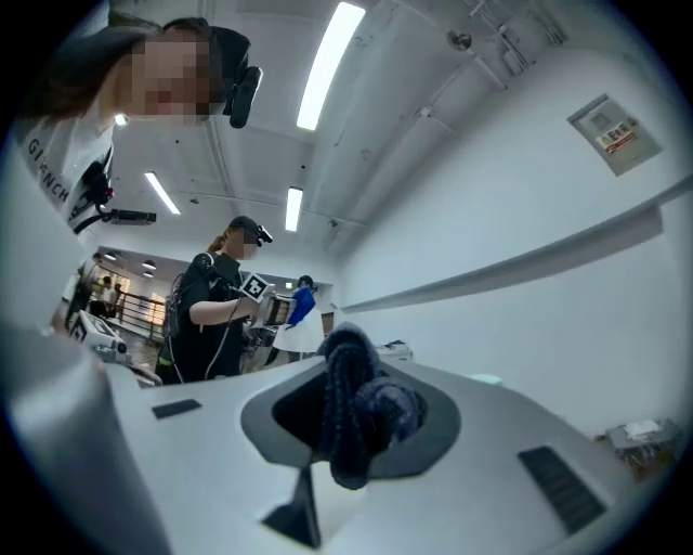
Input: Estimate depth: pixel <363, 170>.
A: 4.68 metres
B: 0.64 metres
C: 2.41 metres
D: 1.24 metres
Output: C
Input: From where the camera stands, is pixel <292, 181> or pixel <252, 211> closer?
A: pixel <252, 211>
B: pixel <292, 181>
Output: B
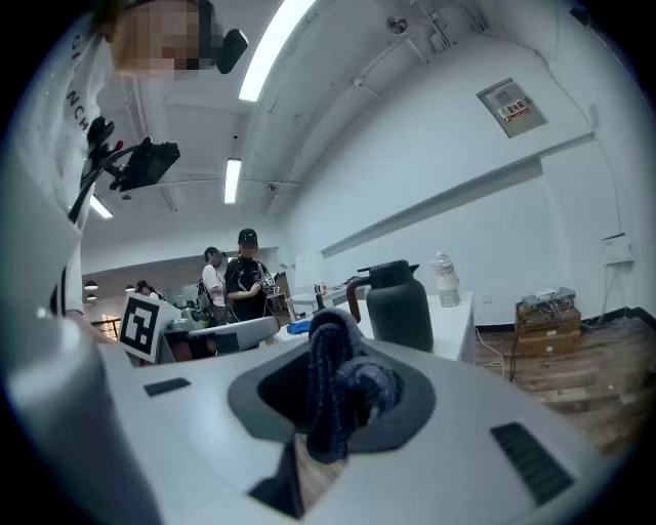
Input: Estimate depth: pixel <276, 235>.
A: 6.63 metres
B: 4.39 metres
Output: B
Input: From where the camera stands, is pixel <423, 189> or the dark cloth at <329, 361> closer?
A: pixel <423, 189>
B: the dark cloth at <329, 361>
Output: B
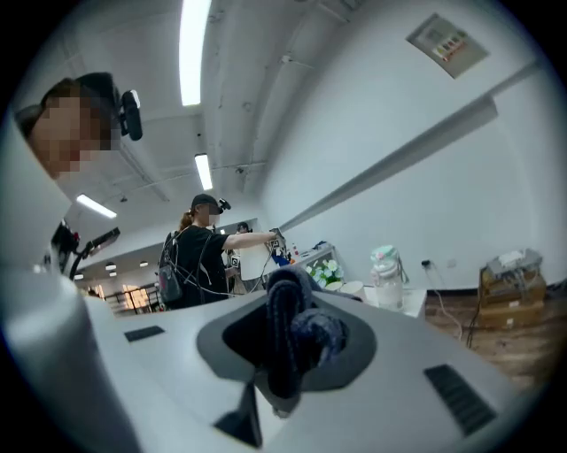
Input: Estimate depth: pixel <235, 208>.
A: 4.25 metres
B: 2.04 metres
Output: A
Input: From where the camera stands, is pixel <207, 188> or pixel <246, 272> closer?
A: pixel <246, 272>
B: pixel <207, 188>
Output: A
